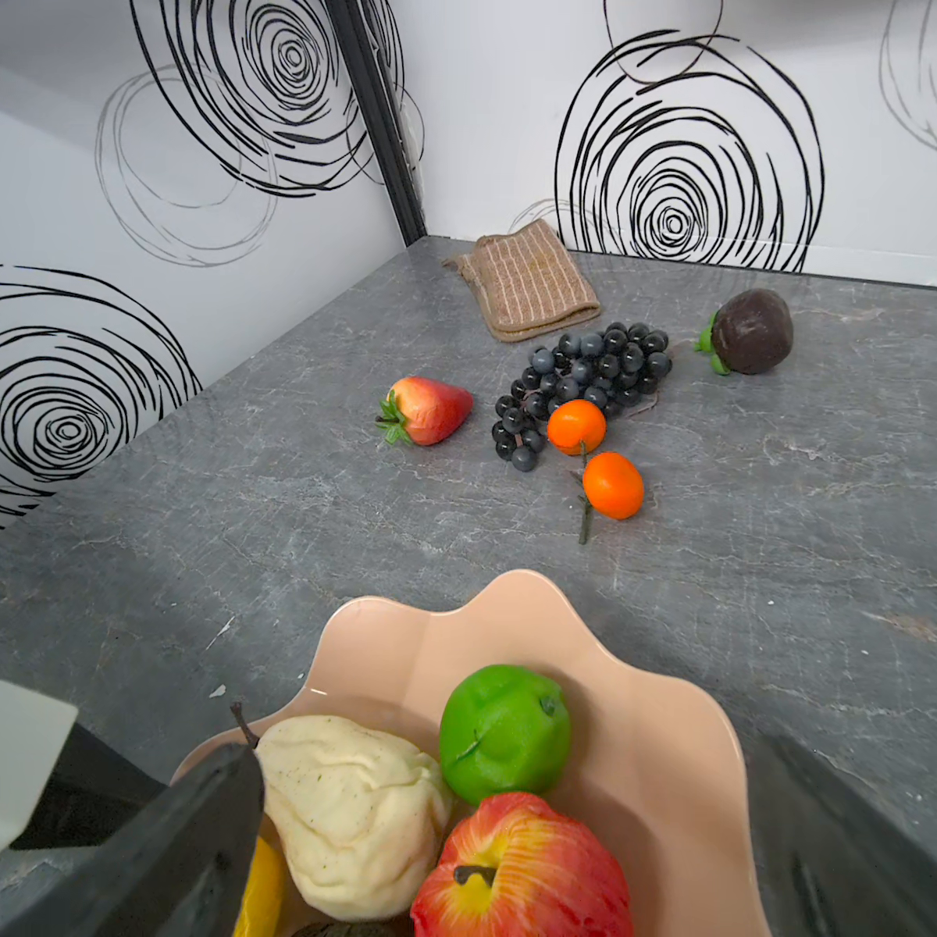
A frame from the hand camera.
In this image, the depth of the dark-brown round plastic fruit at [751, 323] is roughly 0.393 metres.
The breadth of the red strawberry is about 0.067 metres.
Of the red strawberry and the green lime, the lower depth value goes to the green lime.
